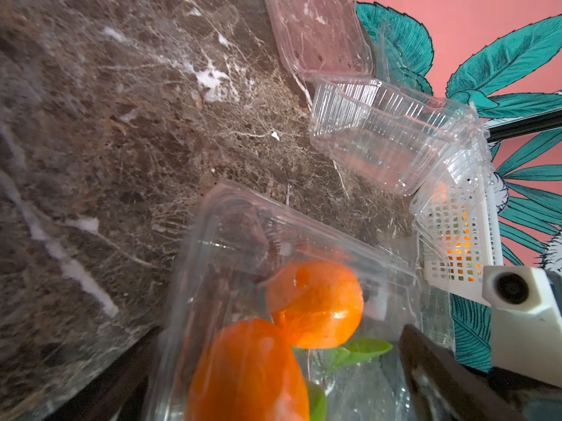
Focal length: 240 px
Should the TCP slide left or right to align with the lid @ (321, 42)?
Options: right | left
right
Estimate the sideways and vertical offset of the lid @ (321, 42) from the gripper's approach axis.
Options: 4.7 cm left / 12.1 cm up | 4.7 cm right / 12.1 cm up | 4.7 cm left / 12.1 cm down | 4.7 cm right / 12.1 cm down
4.7 cm right / 12.1 cm up
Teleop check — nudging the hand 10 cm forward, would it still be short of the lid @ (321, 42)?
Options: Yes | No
Yes
